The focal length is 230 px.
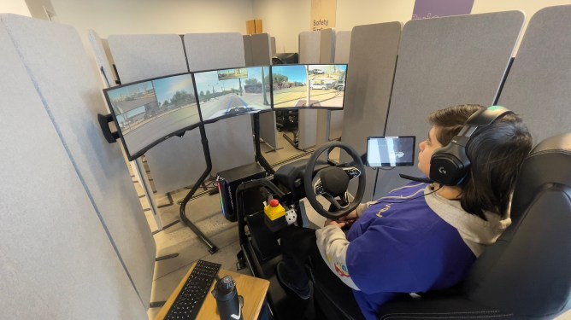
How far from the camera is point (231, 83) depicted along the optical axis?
1986 mm

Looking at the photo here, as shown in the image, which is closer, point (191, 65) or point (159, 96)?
point (159, 96)

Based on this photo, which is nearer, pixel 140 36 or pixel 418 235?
pixel 418 235

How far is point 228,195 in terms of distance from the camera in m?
1.65

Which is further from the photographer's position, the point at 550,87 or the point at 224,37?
the point at 224,37

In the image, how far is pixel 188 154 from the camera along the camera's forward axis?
99.3 inches

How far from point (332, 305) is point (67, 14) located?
6626 mm

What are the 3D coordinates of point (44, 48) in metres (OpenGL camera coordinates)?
(-0.89, 0.41, -0.85)

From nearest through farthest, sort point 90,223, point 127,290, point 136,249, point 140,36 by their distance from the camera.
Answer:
point 90,223 < point 127,290 < point 136,249 < point 140,36

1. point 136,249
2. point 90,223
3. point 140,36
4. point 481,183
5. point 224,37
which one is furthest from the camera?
point 224,37

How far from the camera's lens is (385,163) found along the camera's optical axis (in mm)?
1193

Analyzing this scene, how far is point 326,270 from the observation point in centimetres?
101

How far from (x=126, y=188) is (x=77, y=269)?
0.79 meters

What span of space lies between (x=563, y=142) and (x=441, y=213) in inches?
11.4

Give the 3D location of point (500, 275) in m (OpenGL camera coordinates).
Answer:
(0.44, -0.24, -0.48)

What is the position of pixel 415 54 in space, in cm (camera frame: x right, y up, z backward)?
(82, 67, -146)

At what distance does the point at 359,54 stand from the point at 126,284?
217 cm

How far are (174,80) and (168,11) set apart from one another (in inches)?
215

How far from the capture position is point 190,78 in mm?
1745

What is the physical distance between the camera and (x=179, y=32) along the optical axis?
5984 mm

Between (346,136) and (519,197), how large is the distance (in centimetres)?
183

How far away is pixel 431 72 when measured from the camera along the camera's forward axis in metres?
1.40

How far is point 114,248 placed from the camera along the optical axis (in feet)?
3.41
